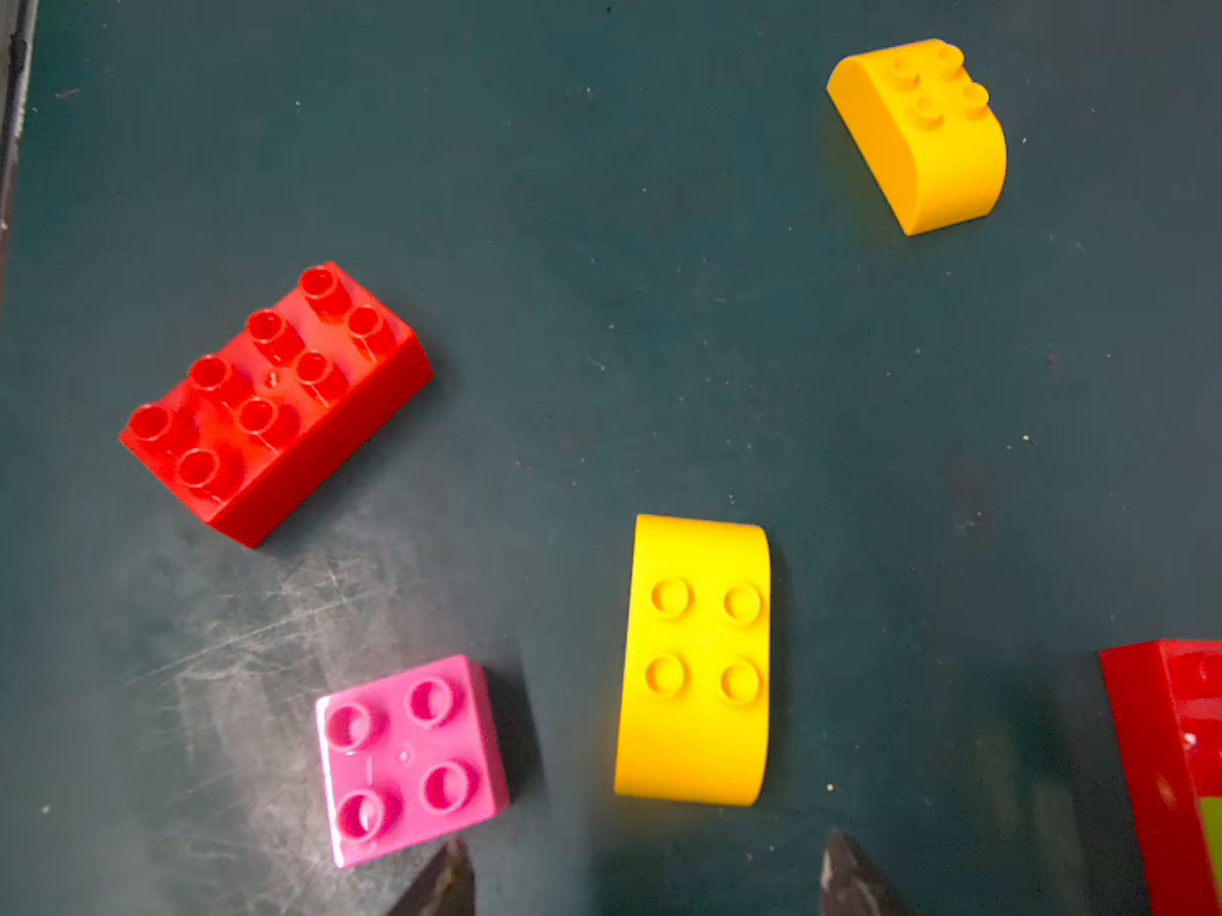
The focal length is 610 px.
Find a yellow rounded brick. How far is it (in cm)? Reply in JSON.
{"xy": [694, 656], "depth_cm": 13.3}
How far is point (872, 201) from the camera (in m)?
0.20
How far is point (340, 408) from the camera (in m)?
0.15
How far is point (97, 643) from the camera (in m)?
0.15
